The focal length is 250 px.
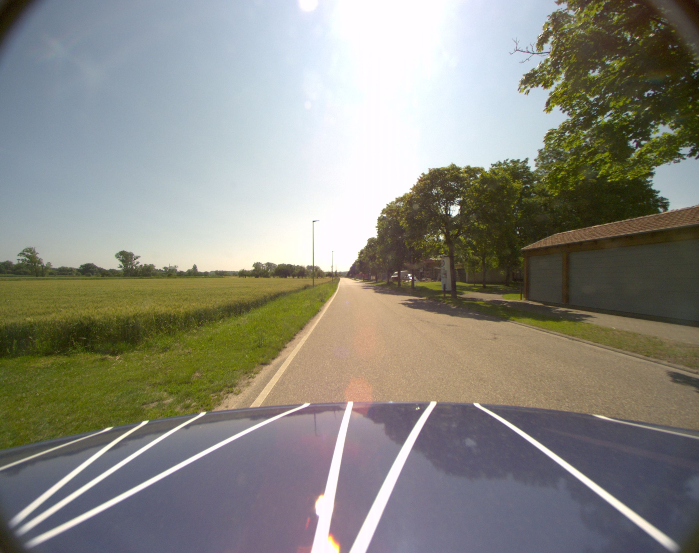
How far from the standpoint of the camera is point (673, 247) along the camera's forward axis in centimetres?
829

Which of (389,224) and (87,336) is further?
(389,224)

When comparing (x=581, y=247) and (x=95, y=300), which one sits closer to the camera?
(x=581, y=247)

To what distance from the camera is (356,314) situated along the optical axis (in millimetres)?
10504

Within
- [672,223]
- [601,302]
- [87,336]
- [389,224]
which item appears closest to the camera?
[87,336]

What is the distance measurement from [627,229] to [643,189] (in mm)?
28187

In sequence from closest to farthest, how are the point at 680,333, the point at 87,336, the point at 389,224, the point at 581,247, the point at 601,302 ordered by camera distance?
the point at 87,336
the point at 680,333
the point at 601,302
the point at 581,247
the point at 389,224

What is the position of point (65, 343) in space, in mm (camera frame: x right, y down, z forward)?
(-6326, 1429, 5436)

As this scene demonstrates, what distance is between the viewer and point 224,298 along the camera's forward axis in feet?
36.9

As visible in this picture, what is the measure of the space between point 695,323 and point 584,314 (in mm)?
2835

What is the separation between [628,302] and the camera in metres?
9.61

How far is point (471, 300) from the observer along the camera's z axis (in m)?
16.9

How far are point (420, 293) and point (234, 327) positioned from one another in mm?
18428

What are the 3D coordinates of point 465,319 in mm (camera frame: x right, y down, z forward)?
(4471, 1563, 9540)

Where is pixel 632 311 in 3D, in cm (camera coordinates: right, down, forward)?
(1092, 126, 953)

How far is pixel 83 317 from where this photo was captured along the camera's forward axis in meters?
6.64

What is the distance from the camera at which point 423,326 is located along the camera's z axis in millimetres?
8015

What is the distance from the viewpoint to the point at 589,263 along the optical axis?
1121 centimetres

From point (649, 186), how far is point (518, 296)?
33.6 m

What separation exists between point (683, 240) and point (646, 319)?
2.91 metres

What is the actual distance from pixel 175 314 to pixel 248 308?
3949mm

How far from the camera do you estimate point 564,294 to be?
12361mm

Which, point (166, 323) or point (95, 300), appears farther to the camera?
point (95, 300)
